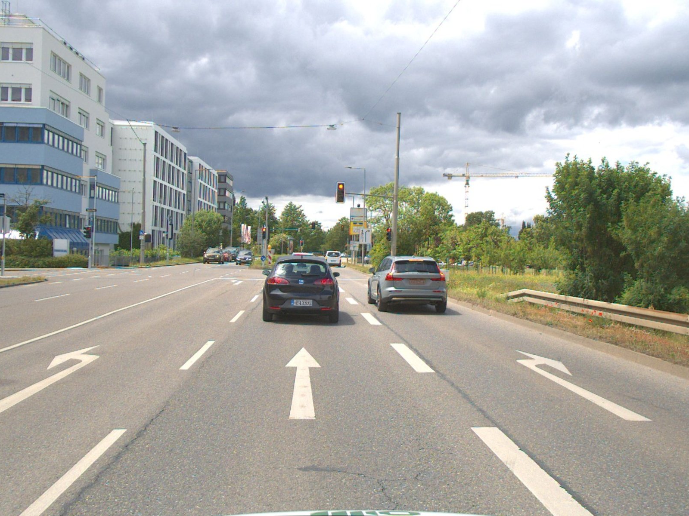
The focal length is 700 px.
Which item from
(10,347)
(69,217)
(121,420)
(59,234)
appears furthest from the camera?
(69,217)

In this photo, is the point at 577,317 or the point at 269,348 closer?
the point at 269,348

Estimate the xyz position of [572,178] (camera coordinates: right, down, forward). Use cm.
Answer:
(487, -163, 1496)

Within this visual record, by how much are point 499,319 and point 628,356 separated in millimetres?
6425

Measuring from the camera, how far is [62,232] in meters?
68.0

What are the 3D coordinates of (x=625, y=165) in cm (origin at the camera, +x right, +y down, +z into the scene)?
(631, -198, 1574)

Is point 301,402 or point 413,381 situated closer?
point 301,402

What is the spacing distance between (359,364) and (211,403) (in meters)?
3.24

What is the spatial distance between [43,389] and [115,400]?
3.81 feet

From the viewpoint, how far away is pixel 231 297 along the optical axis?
22997 millimetres

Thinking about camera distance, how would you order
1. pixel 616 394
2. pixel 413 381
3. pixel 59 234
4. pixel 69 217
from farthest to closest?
pixel 69 217 > pixel 59 234 > pixel 413 381 > pixel 616 394

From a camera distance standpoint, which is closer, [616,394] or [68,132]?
[616,394]

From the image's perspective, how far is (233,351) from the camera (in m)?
10.8

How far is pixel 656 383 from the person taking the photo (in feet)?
28.3

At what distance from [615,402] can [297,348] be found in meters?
5.27

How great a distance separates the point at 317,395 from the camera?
7.58 meters

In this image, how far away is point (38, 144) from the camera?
63.9 m

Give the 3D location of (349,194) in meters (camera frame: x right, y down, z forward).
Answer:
(0.36, -4.19, 47.75)

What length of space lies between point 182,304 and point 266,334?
7396 mm

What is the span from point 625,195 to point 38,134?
66.2 metres

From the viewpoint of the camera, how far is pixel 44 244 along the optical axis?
54.8 metres

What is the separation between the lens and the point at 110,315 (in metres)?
16.2

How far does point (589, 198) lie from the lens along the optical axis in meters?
14.4
